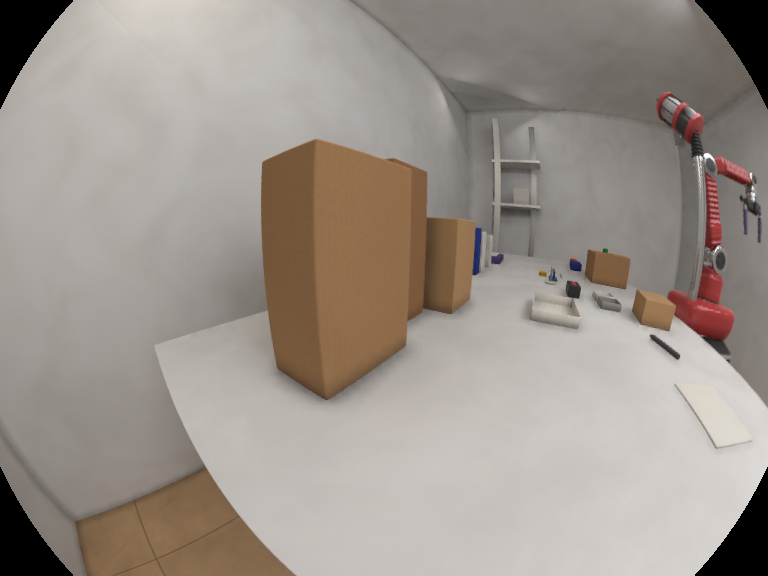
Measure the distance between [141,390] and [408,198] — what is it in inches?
40.95

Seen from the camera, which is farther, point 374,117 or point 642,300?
point 374,117

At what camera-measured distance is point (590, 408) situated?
266mm

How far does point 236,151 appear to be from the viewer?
29.59 inches

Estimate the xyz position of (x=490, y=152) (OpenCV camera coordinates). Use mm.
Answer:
(1314, -1672, 2656)

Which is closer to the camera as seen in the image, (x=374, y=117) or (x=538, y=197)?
(x=374, y=117)

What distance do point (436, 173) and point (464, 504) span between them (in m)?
2.355

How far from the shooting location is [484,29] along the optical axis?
1.064 m

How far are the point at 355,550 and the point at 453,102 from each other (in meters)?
3.280

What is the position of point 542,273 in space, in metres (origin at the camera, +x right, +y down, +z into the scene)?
(0.905, -0.083, 1.263)

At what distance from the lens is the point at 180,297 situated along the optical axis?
0.684 metres

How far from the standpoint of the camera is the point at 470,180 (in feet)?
9.503

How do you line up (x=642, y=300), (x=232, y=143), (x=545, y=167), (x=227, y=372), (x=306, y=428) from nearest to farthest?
(x=306, y=428)
(x=227, y=372)
(x=642, y=300)
(x=232, y=143)
(x=545, y=167)

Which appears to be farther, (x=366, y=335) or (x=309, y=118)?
(x=309, y=118)

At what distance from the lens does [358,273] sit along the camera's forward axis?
346mm

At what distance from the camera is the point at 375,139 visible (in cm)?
138.3

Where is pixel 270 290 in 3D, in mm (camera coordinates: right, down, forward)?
(-169, 4, 354)

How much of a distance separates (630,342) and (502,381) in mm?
458

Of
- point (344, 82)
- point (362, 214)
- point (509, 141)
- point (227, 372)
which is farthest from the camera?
point (509, 141)

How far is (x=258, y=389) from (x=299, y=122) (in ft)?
3.614

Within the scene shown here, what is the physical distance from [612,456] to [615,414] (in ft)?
0.315

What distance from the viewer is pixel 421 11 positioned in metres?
0.976

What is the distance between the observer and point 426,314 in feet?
2.247
